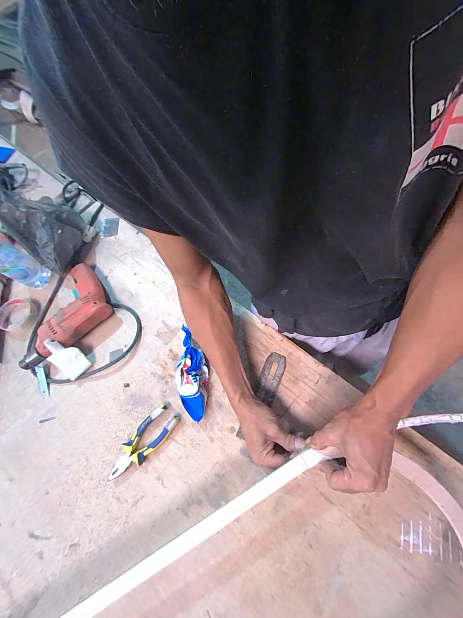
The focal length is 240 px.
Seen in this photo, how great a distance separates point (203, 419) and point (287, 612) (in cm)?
30.5

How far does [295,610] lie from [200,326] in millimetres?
465

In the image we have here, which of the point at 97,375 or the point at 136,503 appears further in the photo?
the point at 97,375

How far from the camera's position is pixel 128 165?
0.227 meters

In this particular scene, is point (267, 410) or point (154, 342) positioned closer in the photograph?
point (267, 410)

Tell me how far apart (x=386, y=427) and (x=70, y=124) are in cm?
46.4

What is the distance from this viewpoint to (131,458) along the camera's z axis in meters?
0.446

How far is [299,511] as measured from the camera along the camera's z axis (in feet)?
1.349

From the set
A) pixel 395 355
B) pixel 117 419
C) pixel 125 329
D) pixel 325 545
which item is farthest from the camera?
pixel 125 329

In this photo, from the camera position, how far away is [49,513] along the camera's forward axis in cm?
43.3

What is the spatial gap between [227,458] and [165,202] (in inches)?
17.66

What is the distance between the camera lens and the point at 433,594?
36.0 cm

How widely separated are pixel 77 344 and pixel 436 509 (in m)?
0.734

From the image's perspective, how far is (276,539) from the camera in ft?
1.308

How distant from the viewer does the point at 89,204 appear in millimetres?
700

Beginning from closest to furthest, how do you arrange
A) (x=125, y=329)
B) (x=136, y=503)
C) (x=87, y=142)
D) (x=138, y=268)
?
(x=87, y=142) < (x=136, y=503) < (x=125, y=329) < (x=138, y=268)

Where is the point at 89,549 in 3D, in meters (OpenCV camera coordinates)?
(-0.248, 0.420, 0.411)

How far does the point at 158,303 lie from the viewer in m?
0.572

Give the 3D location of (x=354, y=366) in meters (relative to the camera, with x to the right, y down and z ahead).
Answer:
(0.383, 0.178, 0.732)

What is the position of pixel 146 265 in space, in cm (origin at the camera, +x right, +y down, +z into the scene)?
(-22.3, -11.5, 61.7)

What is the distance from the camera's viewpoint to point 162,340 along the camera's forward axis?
54.0 centimetres

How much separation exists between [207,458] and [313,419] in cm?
21.8

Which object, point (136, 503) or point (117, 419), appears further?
point (117, 419)
